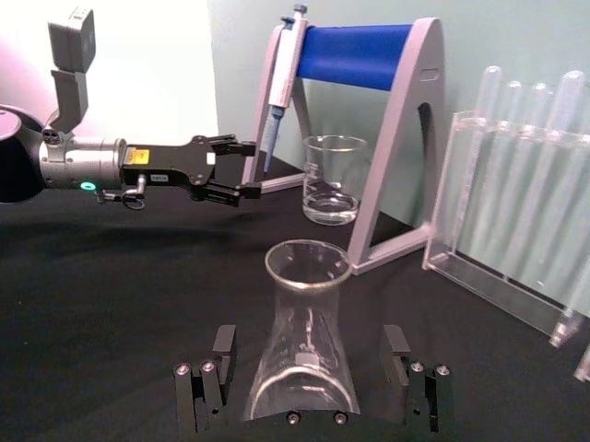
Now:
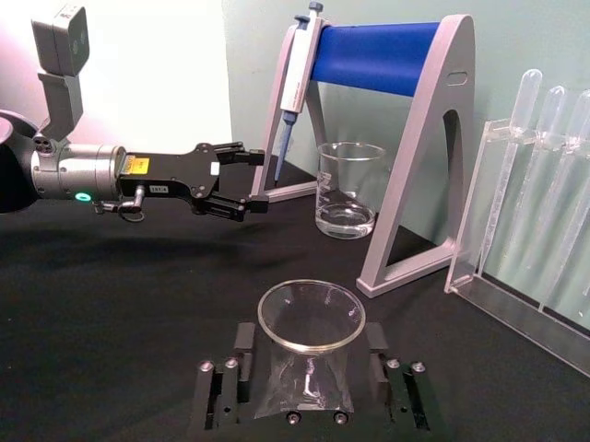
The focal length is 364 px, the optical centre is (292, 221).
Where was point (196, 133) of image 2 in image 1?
[183, 131]
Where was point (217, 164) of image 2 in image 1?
[212, 154]
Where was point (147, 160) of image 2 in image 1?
[147, 151]
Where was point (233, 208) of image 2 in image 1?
[229, 194]
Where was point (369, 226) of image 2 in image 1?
[352, 213]
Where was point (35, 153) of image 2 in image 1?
[43, 145]
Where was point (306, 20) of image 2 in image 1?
[291, 21]
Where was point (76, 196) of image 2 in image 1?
[82, 185]
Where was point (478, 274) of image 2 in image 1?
[452, 252]
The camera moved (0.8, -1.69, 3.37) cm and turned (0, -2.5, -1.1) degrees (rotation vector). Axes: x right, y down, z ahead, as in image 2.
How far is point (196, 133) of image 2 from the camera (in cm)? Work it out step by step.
Same point in image 1: (183, 131)
Lens distortion: small
Without the rotation = (183, 131) rotated by (0, 2.5, 1.1) degrees = (202, 130)
Parallax in x = 202 − 196 = 6 px, too small to triangulate
Depth ≈ 105.5 cm
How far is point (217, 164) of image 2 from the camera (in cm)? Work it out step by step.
Same point in image 1: (212, 154)
Lens distortion: small
Without the rotation = (212, 154) rotated by (0, 2.5, 1.1) degrees = (230, 153)
Parallax in x = 230 − 217 = 13 px
Pixels from centre = 230 − 292 = -62 px
Depth = (focal length × move right − pixels from centre × move ahead) ÷ parallax = (364 × 0.8 − (-62) × 3.37) ÷ 13 = (291.2 − (-208.94)) ÷ 13 = 500.14 ÷ 13 = 38.5 cm
